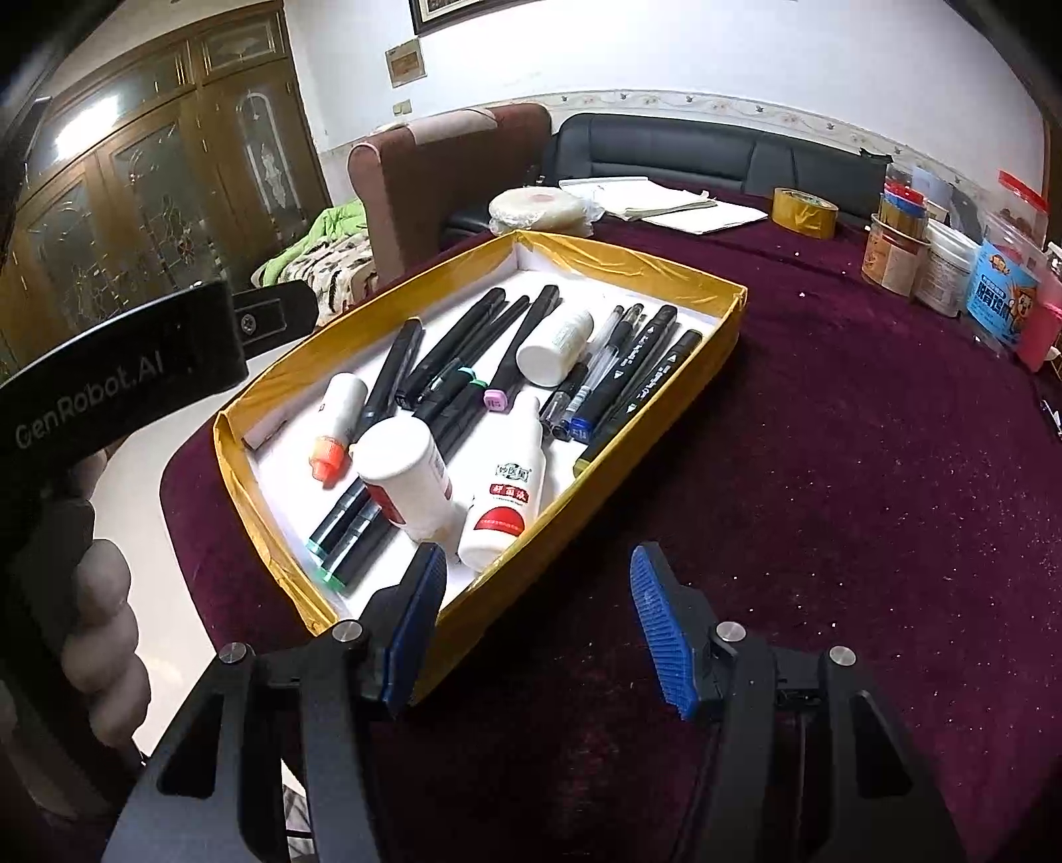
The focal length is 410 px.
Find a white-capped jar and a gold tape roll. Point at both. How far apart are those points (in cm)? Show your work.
White-capped jar: at (547, 354), depth ≈ 23.0 cm
Gold tape roll: at (805, 214), depth ≈ 41.1 cm
Gap in the image plane ≈ 47.0 cm
Depth gap = 41.1 − 23.0 = 18.1 cm
Straight-line distance = √(gap in the image plane² + depth gap²) = √(47.0² + 18.1²) = 50.4 cm
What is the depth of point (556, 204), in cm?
39.5
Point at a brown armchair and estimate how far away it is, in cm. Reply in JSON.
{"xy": [425, 169], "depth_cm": 110.8}
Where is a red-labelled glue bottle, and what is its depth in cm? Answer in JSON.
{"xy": [344, 397], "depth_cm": 23.0}
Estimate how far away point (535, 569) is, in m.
0.16
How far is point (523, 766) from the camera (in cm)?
11.7
